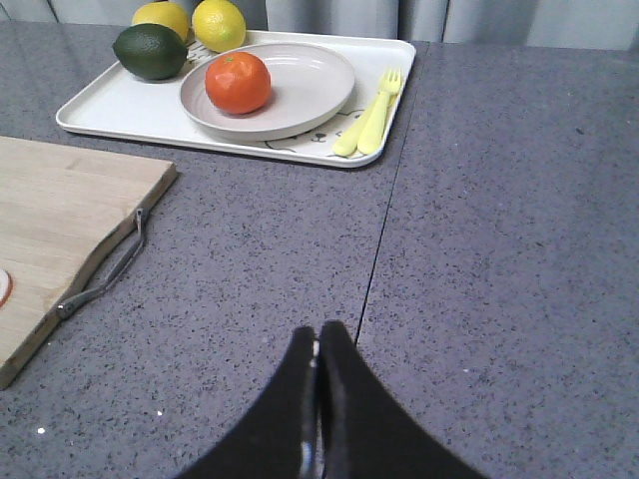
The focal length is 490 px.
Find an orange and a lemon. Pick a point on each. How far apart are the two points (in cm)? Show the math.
Orange: at (238, 77), depth: about 51.2 cm
Lemon: at (218, 20), depth: about 62.2 cm
Offset across the image: about 11.3 cm
Depth offset = 62.2 - 51.2 = 11.0 cm
Distance = sqrt(offset across the image^2 + depth offset^2) = sqrt(11.3^2 + 11.0^2) = 15.8 cm
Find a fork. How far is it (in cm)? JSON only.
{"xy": [369, 144], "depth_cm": 48.7}
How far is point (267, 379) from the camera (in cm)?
32.5
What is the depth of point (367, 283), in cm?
37.6
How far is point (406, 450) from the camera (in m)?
0.066
